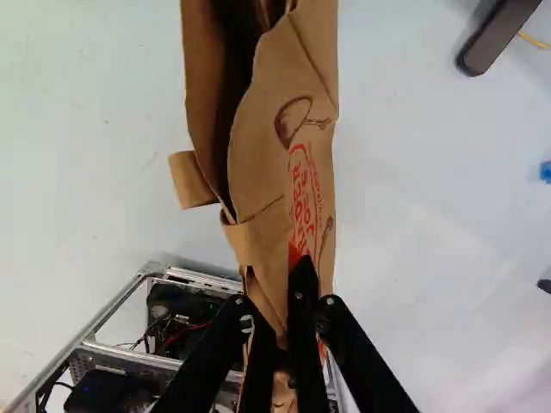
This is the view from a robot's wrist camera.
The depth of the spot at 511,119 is 0.500 metres.
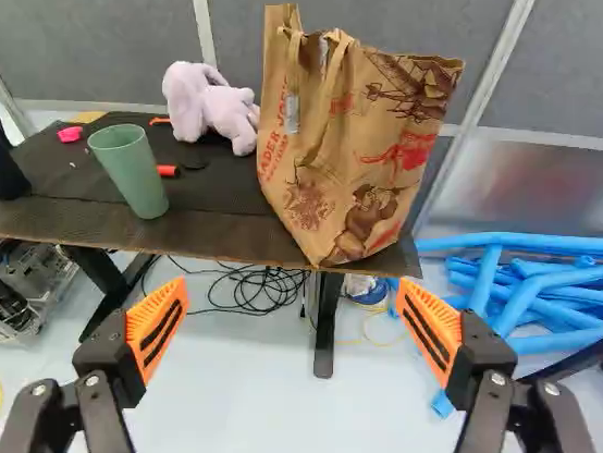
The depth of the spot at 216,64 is 0.836 metres.
